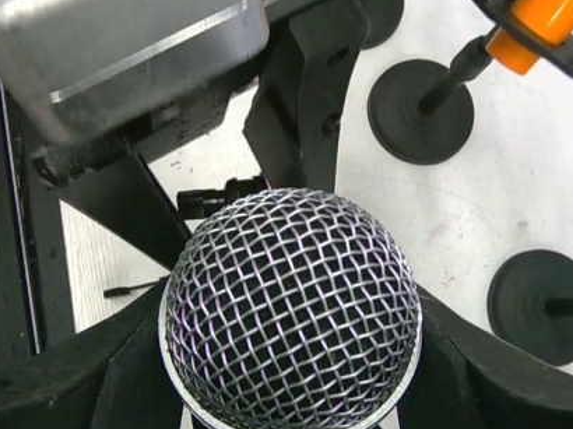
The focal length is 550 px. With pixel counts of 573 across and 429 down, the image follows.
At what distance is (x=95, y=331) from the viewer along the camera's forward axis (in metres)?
0.101

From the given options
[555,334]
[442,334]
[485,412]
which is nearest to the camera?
[485,412]

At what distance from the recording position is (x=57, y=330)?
1.615ft

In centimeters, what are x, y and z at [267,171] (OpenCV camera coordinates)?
(-0.7, -1.7, 21.5)

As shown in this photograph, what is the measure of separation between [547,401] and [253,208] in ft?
0.215

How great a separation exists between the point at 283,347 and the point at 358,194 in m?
0.449

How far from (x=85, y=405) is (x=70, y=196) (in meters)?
0.076

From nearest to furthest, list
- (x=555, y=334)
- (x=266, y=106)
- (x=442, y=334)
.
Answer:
(x=442, y=334)
(x=266, y=106)
(x=555, y=334)

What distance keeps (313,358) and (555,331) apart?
49.9 cm

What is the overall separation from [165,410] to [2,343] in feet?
1.425

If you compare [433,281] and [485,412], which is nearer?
[485,412]

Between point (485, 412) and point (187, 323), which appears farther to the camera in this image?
point (187, 323)

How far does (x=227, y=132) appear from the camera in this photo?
53.6 centimetres

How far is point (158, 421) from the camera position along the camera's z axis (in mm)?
110

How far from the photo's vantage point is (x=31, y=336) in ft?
1.603

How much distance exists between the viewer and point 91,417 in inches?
2.95

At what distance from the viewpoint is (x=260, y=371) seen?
99 millimetres

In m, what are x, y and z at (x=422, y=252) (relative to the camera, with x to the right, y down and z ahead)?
(0.134, 0.037, 0.538)

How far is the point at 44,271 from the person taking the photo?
50.0cm

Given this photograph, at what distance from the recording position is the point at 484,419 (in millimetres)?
72

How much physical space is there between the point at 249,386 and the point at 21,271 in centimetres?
45.9

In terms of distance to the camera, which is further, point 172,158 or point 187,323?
point 172,158

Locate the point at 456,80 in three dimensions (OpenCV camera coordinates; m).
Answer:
(0.144, -0.114, 0.463)
